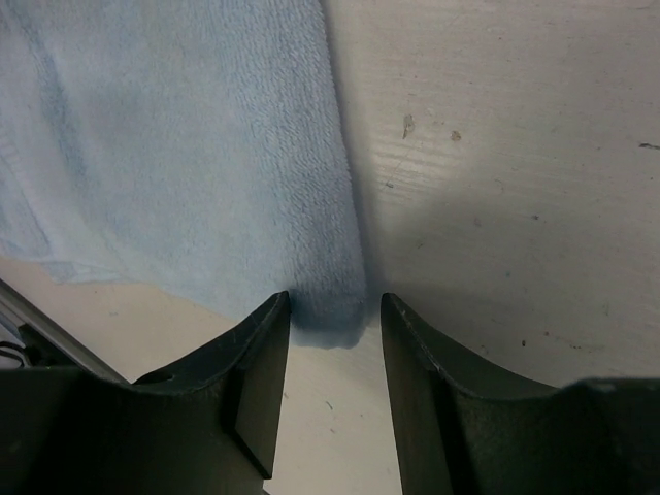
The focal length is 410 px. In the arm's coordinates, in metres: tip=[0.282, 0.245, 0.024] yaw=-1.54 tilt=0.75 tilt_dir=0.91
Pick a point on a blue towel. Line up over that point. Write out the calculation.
Blue towel: pixel (172, 154)
Spot straight below the gripper: (350, 291)
Gap right in the image ≈ -0.095 m
Gap up in the image ≈ 0.043 m
Image right, in the arm's axes = (cos(yaw), sin(yaw)) = (cos(-1.54), sin(-1.54)) = (0.031, -1.000)
Image up, in the arm's axes = (-sin(yaw), cos(yaw)) = (1.000, 0.031)
Move = gap right · image right + gap up · image up = -0.095 · (0.031, -1.000) + 0.043 · (1.000, 0.031) = (0.040, 0.096) m
New position = tip + move = (0.282, 0.245) + (0.040, 0.096) = (0.322, 0.341) m
Length of the move = √(0.040² + 0.096²) = 0.104 m
Lined up to begin with (within 0.02 m)? 0.104 ≥ 0.02, so no
